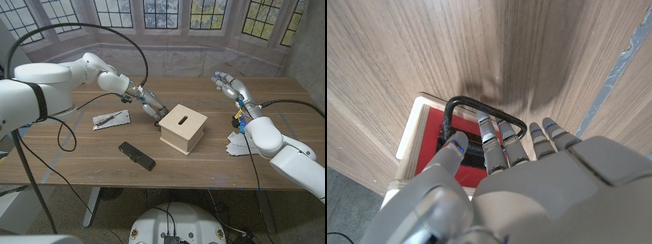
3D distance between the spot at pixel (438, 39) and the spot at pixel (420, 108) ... 76 mm
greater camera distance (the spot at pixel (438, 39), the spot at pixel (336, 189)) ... the spot at pixel (336, 189)
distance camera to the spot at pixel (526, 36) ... 154 mm
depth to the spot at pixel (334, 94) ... 190 mm
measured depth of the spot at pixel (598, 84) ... 204 mm
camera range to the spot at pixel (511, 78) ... 188 mm
